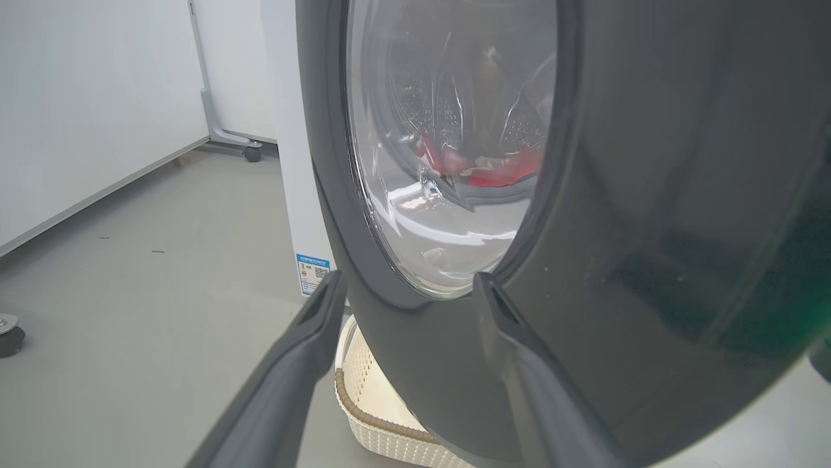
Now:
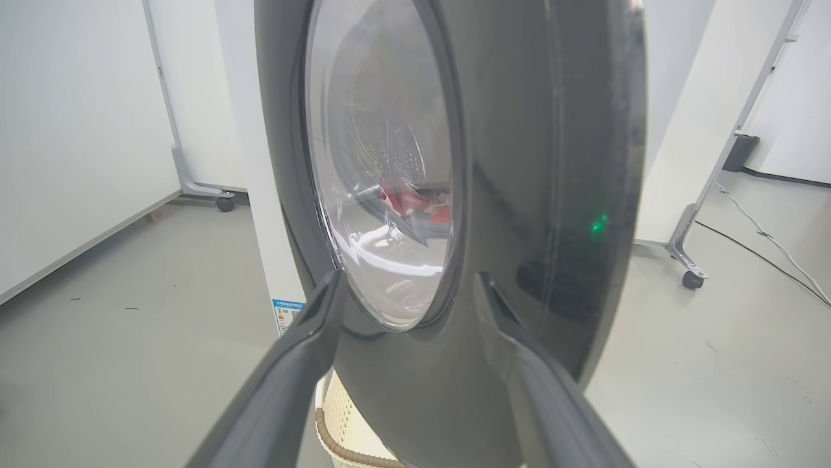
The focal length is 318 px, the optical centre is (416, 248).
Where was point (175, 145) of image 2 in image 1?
[204, 89]
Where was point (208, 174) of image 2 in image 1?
[237, 121]
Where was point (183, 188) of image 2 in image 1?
[211, 135]
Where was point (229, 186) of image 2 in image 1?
[258, 136]
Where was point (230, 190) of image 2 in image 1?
[258, 140]
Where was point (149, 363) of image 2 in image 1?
[172, 308]
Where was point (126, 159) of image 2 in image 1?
[154, 100]
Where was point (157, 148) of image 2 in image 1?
[185, 90]
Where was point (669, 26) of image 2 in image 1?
out of view
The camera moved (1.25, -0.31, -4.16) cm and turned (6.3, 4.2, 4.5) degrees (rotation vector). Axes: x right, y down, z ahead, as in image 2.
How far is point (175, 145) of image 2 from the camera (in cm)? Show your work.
Match in image 1: (204, 89)
Lens distortion: small
With the camera's turn undone = (204, 89) rotated by (-6.3, -4.2, -4.5) degrees = (169, 141)
Shift in x = 169 - 175 = -6 px, too small to triangulate
Depth ≈ 101.4 cm
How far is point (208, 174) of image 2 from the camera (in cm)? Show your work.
Match in image 1: (237, 121)
Lens distortion: small
With the camera's turn undone = (237, 121) rotated by (-6.3, -4.2, -4.5) degrees = (204, 170)
Shift in x = 204 - 208 = -4 px, too small to triangulate
Depth ≈ 107.8 cm
